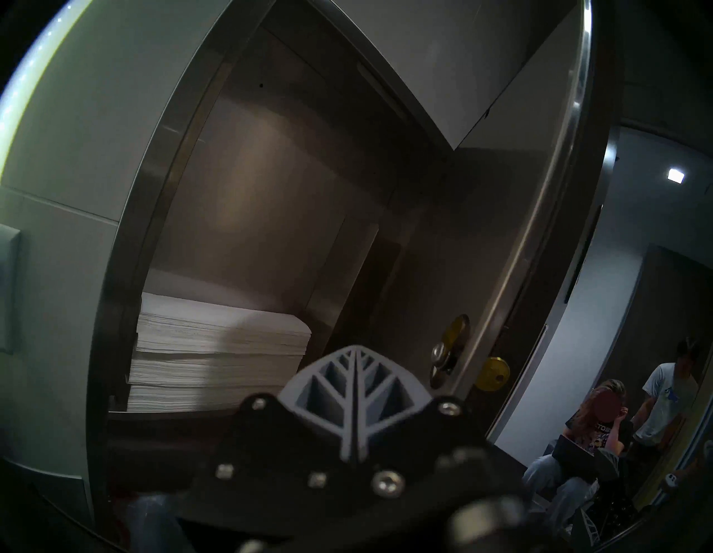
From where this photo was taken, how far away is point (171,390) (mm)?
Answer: 305 millimetres
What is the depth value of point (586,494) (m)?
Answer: 1.121 metres
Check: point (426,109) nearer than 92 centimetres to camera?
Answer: Yes
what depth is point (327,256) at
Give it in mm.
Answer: 489 millimetres
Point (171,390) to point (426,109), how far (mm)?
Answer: 533 millimetres
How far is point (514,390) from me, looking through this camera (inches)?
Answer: 16.2 inches
